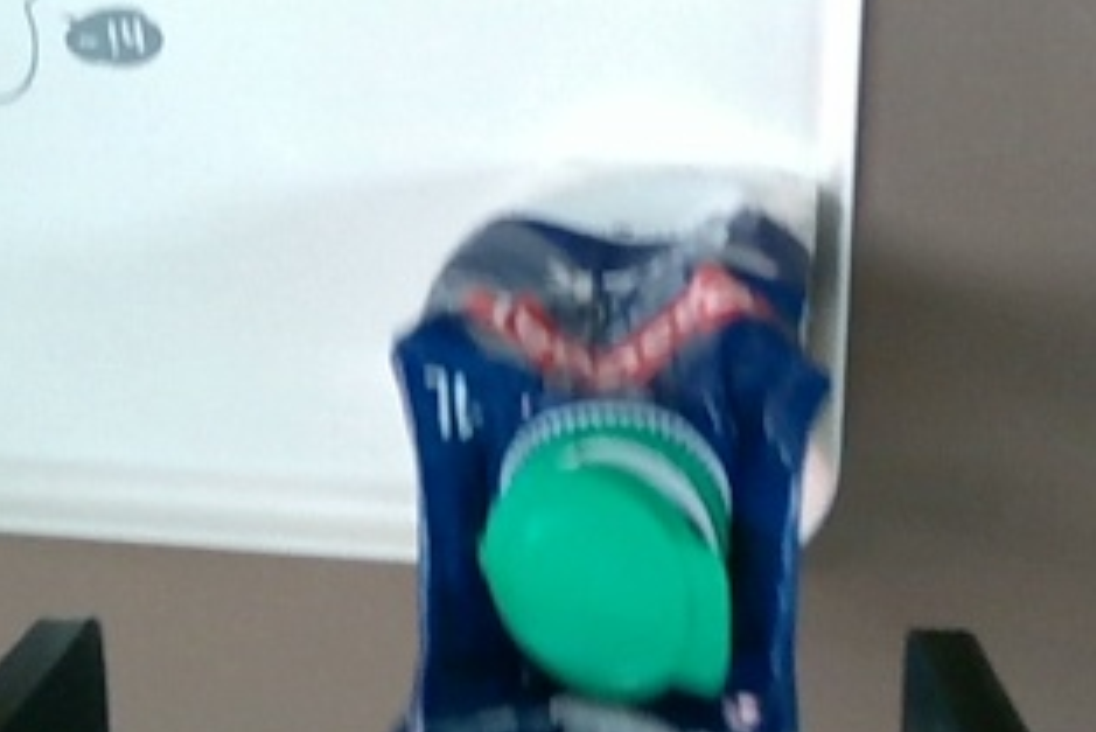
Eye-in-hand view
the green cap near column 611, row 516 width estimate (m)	0.04
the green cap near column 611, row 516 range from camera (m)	0.19
